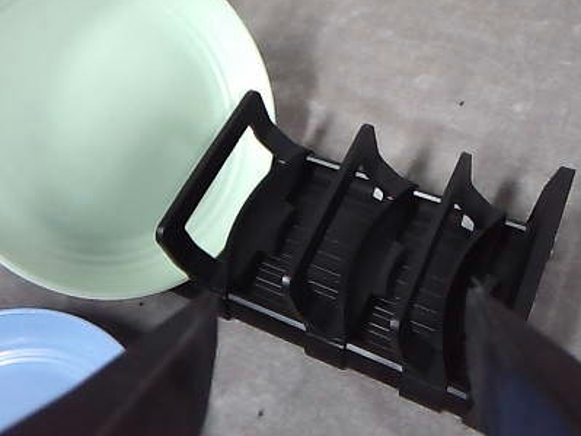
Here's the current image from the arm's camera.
which way to slide the green plate at pixel (x=88, y=63) so it lines up with the gripper, left or right in the photo? right
To get the black plate rack at pixel (x=344, y=260) over to the green plate at pixel (x=88, y=63), would it have to go right or left in the image? left
Would going 100 millimetres forward take the gripper's fingertips beyond the green plate at pixel (x=88, y=63)? no
Which vertical direction in the image is the green plate at pixel (x=88, y=63) from the black plate rack at pixel (x=344, y=260)? Answer up or down. up
